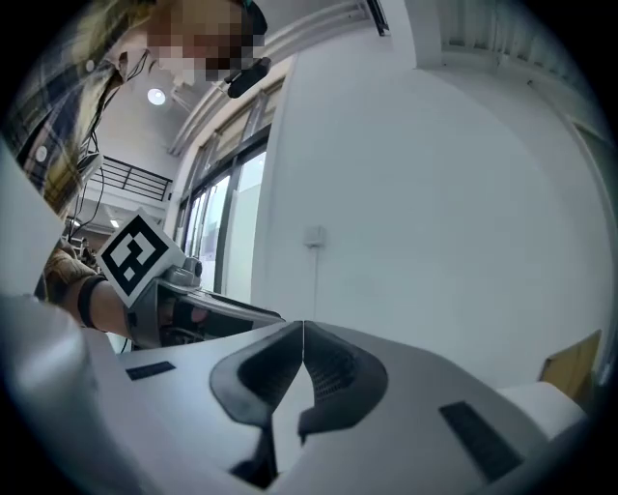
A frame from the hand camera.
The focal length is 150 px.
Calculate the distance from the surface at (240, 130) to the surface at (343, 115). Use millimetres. About 2718 millimetres, straight-line.
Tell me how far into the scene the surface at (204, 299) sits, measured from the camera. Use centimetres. That's 11.0 centimetres.
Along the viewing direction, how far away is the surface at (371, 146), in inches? Its depth is about 22.1 inches.
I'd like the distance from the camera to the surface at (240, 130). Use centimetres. The camera is 226.8 centimetres from the surface at (240, 130).
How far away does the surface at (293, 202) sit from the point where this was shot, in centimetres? Around 72.5 centimetres.
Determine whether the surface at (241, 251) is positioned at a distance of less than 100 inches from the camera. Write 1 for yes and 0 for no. 1
